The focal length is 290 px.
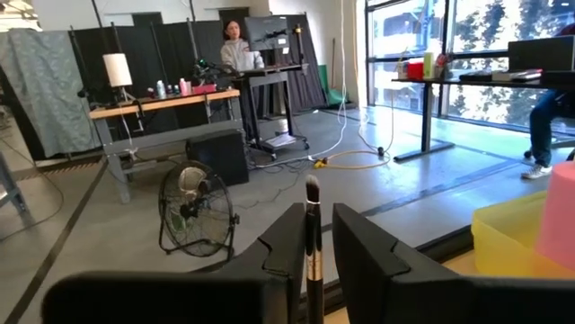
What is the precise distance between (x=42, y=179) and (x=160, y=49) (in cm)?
208.9

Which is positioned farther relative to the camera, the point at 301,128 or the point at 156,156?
the point at 301,128

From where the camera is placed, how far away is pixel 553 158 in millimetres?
2304

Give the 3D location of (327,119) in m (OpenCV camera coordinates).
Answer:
(0.601, -0.737, 4.702)

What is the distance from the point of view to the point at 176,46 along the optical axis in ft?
12.412

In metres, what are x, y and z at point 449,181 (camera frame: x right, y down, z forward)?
(1.293, 0.133, 2.345)

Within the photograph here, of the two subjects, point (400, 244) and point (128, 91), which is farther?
point (128, 91)

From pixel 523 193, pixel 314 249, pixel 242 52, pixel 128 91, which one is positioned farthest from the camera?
pixel 242 52

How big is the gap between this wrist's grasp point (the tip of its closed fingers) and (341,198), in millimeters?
2225

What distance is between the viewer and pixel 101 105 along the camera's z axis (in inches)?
96.63

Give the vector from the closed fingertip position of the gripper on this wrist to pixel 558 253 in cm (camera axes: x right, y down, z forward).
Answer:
(21.1, 5.4, 12.8)

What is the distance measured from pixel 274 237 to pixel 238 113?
2781 millimetres

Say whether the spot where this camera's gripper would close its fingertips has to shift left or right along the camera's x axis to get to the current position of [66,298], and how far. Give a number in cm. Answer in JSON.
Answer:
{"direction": "left", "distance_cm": 3.8}

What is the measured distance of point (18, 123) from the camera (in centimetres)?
375.9

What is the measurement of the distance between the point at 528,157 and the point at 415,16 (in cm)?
243.0

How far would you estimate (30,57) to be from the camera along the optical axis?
3.570 meters

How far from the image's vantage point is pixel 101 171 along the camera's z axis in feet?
11.292

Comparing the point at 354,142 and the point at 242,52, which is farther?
the point at 354,142

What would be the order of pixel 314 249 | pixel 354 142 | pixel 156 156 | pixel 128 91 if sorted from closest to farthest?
pixel 314 249
pixel 128 91
pixel 156 156
pixel 354 142

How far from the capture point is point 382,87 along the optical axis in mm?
4791

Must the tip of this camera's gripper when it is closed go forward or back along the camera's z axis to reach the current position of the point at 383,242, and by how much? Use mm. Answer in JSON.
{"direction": "back", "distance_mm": 36}

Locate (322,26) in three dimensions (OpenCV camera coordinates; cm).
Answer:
(55.4, -240.2, 503.4)

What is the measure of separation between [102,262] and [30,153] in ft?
10.573

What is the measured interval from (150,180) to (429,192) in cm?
263.2

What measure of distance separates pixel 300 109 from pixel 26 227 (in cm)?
392.9

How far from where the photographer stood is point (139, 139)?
2465 millimetres

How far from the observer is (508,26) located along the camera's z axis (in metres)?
2.976
